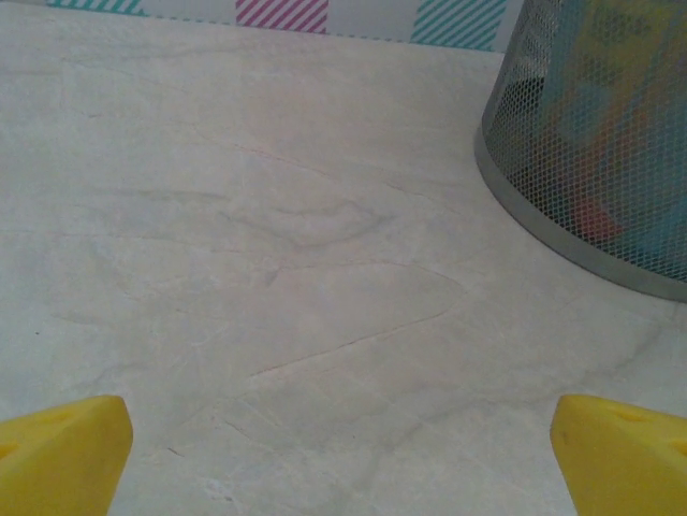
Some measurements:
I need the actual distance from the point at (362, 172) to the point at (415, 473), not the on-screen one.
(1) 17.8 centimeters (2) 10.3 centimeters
(1)

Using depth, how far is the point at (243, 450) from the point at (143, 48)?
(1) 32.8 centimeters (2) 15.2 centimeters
(1)

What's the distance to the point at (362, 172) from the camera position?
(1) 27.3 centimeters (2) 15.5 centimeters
(1)

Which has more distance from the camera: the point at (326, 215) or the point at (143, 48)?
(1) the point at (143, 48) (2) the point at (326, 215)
(1)

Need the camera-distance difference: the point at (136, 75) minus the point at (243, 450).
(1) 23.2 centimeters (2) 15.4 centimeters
(2)

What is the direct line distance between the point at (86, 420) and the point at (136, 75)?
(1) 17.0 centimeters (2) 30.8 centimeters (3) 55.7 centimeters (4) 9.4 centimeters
(2)

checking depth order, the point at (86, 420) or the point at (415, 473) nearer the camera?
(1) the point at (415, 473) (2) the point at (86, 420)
(2)

